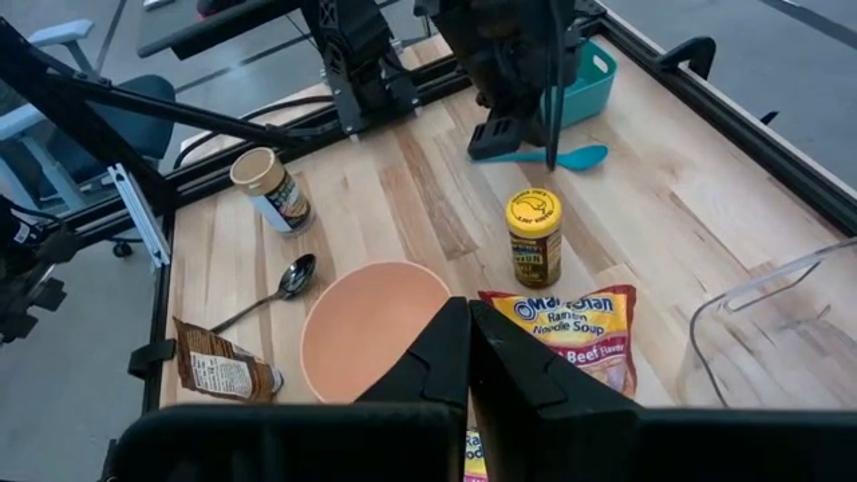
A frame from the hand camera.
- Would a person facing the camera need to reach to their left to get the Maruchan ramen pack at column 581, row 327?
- yes
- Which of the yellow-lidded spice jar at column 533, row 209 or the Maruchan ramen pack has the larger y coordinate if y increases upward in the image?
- the yellow-lidded spice jar
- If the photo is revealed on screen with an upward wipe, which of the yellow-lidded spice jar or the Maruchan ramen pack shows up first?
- the Maruchan ramen pack
